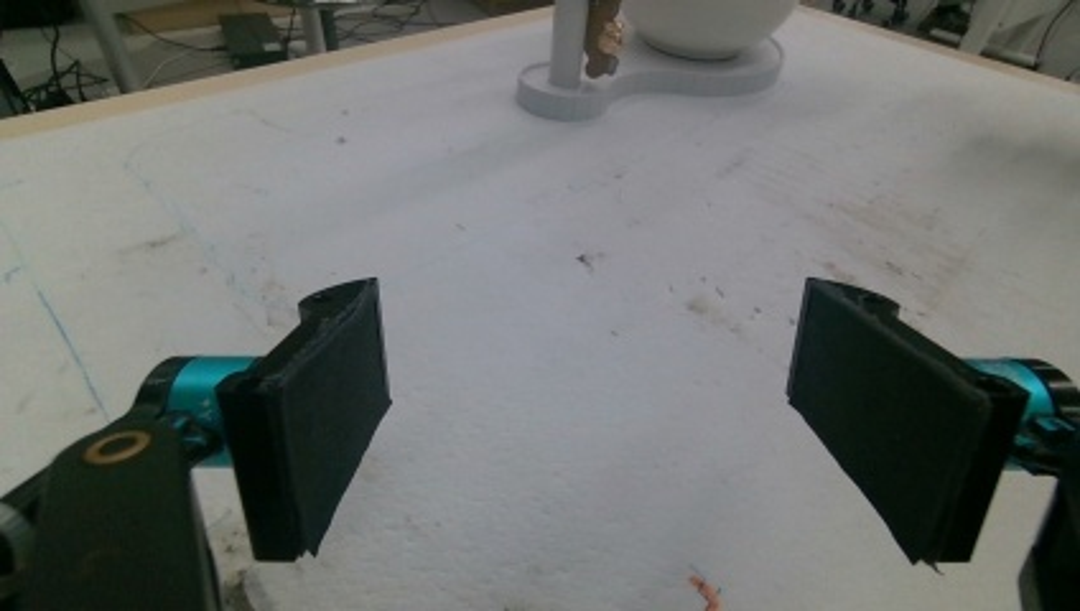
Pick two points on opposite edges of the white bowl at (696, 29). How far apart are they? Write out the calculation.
Real size ≈ 9.4 cm
Edges: (635, 29), (775, 29)
Size in the image = 775 - 635 = 140 px
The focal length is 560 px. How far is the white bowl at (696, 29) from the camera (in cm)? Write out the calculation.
Distance from the camera = focal length · real size / size in the image = 560 · 9.4 / 140 = 37.6 cm
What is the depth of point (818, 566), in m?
0.150
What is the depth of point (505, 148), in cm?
30.6
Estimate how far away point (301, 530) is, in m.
0.073
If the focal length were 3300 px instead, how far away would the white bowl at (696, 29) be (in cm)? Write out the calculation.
Distance from the camera = focal length · real size / size in the image = 3300 · 9.4 / 140 = 221.6 cm
